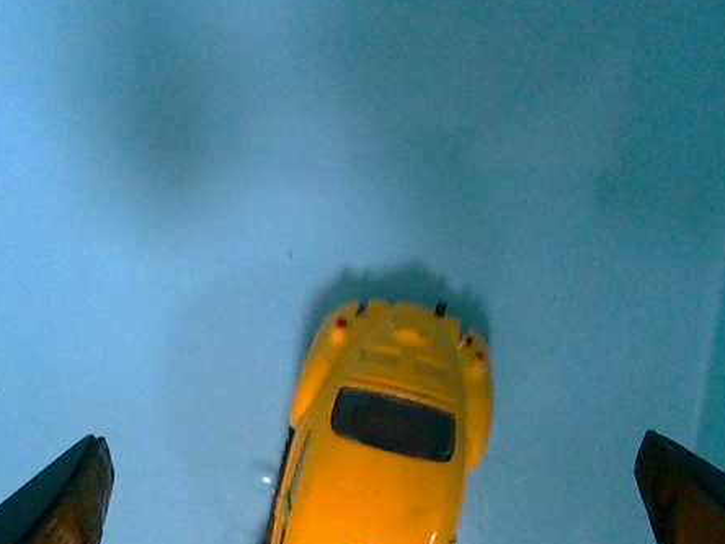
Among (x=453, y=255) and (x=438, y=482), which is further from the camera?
(x=453, y=255)

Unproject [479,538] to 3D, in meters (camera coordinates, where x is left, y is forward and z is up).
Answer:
(-0.031, 0.173, -0.071)

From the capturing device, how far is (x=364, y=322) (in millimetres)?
152

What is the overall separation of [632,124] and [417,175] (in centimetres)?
5.1

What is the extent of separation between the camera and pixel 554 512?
17.1 cm

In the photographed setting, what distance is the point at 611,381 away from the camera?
0.166 metres

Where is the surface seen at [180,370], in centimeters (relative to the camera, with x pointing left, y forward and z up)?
(4.8, 16.8, -2.6)

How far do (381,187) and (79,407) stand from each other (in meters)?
0.101

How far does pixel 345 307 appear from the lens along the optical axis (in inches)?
6.19

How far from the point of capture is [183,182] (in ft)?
0.533

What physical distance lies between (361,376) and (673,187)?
0.283 ft

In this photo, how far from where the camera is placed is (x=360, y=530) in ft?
0.424

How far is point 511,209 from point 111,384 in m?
0.113

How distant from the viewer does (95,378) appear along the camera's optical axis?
0.556 feet

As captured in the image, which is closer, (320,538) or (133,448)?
(320,538)

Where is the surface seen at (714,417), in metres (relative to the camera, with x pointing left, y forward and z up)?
(-0.084, 0.162, -0.035)

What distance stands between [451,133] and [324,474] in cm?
8.5

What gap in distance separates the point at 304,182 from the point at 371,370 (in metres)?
0.051

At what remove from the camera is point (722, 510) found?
0.279 ft

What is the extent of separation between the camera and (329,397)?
0.140m

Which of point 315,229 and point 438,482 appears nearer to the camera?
point 438,482
